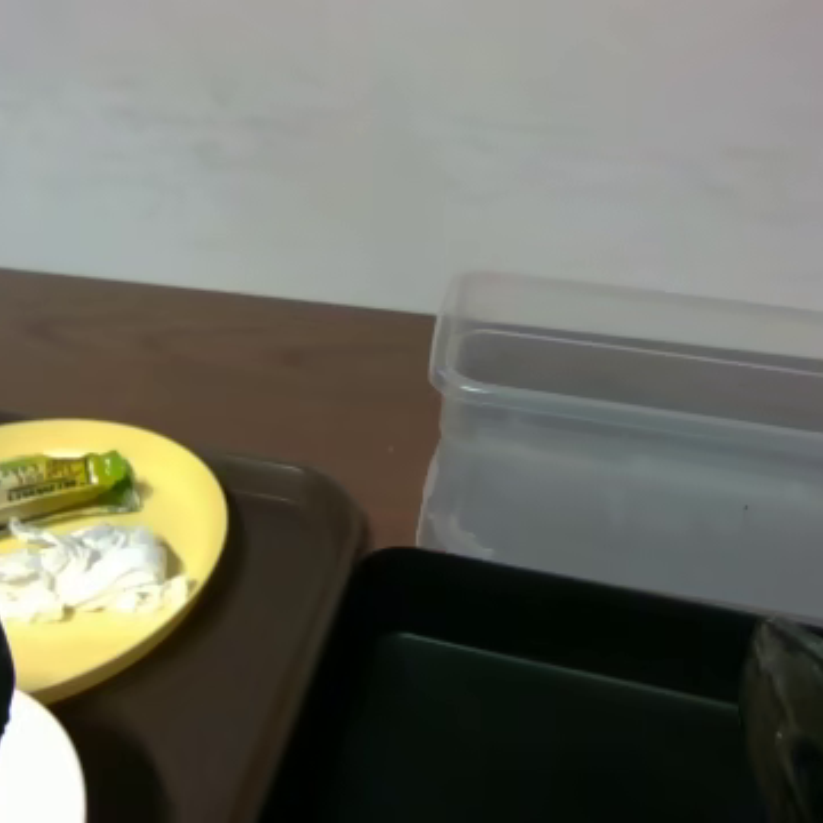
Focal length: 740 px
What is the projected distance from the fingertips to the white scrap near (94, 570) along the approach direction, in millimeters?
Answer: About 184 millimeters, forward only.
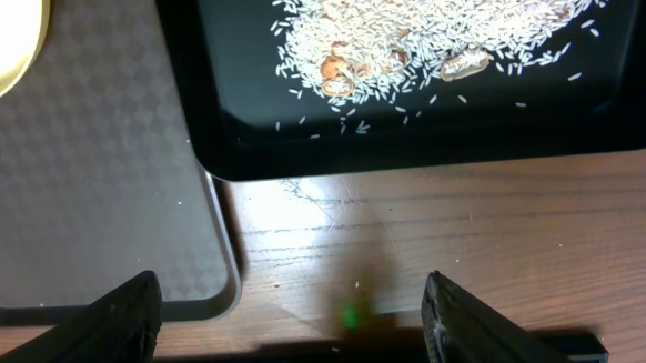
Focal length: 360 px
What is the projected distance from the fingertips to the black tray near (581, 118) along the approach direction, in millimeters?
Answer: About 148 millimeters, forward only.
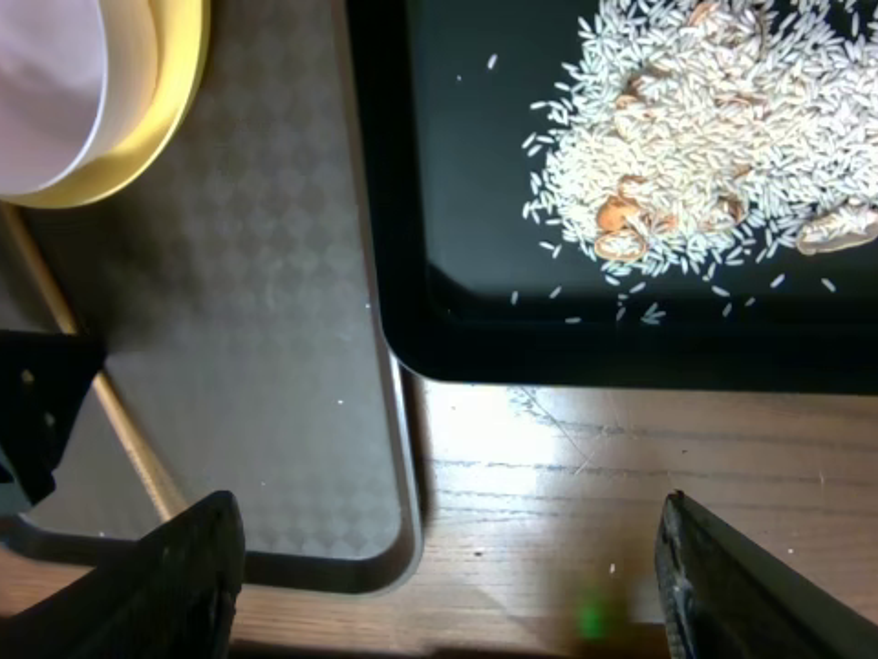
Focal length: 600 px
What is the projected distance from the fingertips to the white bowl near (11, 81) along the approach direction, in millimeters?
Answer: About 212 millimeters, forward only.
